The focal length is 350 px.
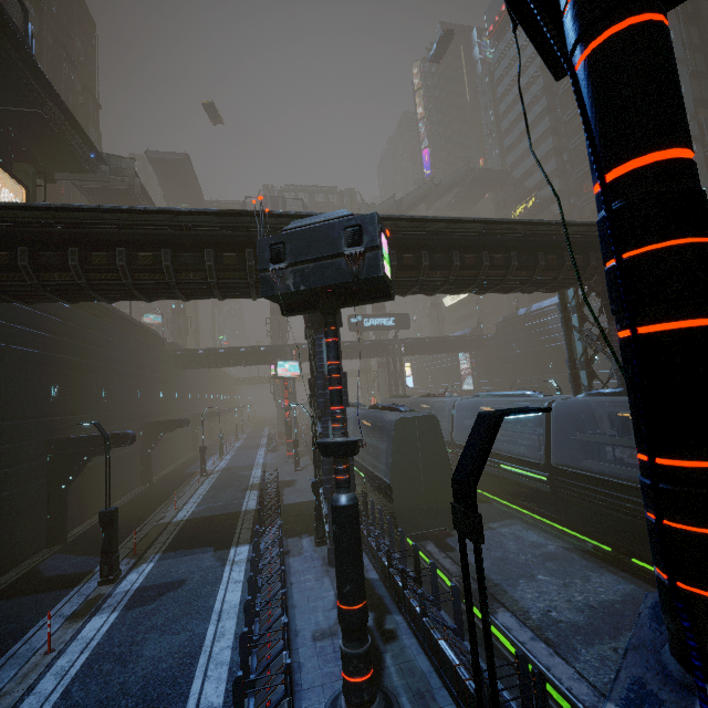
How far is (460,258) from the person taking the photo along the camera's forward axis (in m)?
14.3

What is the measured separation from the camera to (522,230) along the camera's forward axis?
1501 centimetres

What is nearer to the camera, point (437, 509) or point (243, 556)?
point (243, 556)

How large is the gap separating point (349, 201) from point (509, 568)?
67074mm

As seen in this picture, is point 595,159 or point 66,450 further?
point 66,450

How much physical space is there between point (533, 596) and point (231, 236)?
15.6 metres

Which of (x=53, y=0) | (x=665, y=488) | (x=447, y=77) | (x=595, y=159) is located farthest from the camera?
(x=447, y=77)

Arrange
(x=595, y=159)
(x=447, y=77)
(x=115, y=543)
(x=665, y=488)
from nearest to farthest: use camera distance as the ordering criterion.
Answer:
(x=595, y=159) → (x=665, y=488) → (x=115, y=543) → (x=447, y=77)

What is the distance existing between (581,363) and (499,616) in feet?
45.9

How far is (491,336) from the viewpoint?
4697cm

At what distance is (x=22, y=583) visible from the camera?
13.0m

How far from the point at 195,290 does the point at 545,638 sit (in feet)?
50.2

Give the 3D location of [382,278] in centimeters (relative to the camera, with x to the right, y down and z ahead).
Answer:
(54, -145, 676)

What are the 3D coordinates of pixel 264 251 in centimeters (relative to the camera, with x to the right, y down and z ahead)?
(-185, -212, 734)

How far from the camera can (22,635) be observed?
9.86 m

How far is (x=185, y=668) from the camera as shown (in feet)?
26.6

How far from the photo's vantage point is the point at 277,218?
40.0 feet

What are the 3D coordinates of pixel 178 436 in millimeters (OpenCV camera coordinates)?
(-19658, 9240, 39688)

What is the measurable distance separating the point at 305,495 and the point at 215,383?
51.5 m

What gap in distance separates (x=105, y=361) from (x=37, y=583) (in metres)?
13.9

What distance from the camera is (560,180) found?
4688 centimetres

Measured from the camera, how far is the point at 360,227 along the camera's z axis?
676 centimetres

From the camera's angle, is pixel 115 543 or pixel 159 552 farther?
pixel 159 552
